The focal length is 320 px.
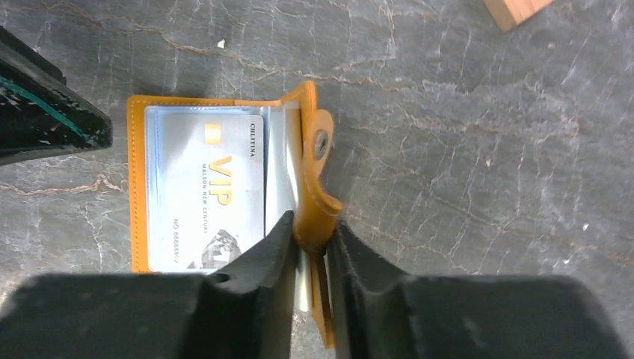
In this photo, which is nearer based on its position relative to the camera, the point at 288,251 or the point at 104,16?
the point at 288,251

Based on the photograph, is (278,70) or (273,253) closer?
(273,253)

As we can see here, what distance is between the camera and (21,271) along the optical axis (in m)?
0.191

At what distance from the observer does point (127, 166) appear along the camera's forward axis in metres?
0.187

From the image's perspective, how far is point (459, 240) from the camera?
19.3 cm

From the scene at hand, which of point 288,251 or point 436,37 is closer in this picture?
point 288,251

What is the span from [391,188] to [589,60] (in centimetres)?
13.7

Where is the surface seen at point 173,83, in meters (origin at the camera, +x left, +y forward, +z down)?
(0.081, 0.184, -0.055)

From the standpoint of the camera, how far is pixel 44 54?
0.181 m

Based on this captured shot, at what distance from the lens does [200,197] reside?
18.4 centimetres

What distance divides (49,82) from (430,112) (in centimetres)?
17.5

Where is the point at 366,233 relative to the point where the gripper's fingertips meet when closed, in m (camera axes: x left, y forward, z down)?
(-0.032, 0.042, 0.015)

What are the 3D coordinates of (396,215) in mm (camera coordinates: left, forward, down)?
(-48, 191, 21)

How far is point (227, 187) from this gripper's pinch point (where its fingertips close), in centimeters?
6.1

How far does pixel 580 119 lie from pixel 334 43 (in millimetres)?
151

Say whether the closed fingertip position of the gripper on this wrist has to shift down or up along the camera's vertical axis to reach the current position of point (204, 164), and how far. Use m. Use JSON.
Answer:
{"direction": "up", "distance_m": 0.026}

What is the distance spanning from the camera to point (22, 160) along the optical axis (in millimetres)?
109

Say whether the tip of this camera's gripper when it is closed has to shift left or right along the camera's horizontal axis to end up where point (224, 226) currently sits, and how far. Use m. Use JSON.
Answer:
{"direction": "left", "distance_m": 0.051}

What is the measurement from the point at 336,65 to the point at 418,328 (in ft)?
0.567

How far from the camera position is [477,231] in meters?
0.193

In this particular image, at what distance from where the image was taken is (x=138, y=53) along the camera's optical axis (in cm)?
18.2

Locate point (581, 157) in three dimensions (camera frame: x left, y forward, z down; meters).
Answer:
(-0.158, 0.190, -0.014)

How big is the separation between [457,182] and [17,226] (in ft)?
0.855

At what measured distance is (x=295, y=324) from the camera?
196 mm

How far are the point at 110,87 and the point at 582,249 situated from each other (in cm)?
29.6
